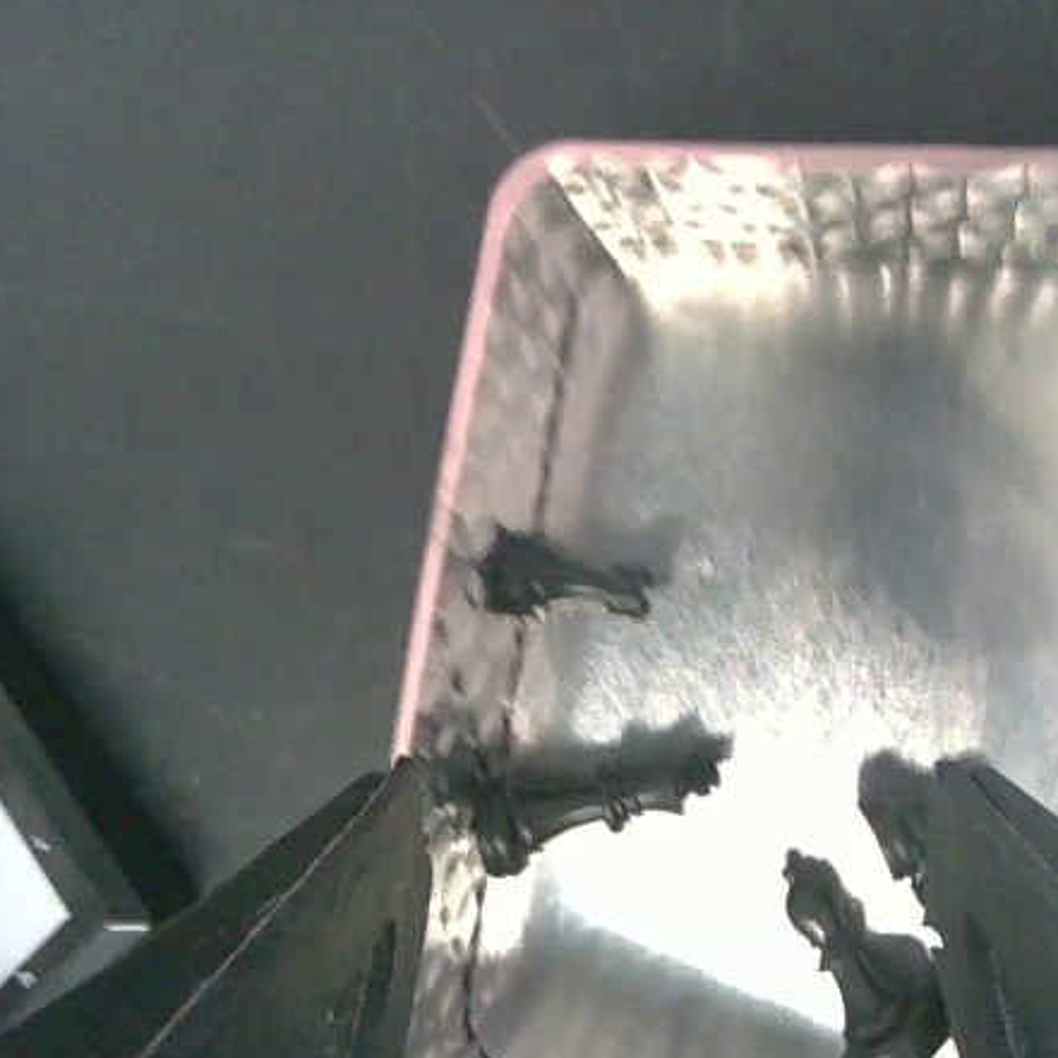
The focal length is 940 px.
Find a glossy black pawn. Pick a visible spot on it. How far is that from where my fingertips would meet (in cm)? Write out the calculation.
Where the fingertips would meet: pixel (677, 819), depth: about 9.6 cm
Glossy black pawn: pixel (886, 975), depth: about 16.5 cm
Forward = object depth - fingertip depth = 16.5 - 9.6 = 6.9 cm
Right of the fingertips: about 3.9 cm
Down from the fingertips: about 5.2 cm
Distance = sqrt(forward^2 + right^2 + down^2) = sqrt(6.9^2 + 3.9^2 + 5.2^2) = 9.5 cm
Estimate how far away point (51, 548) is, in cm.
22.7
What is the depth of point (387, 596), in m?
0.206
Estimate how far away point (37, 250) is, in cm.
23.9
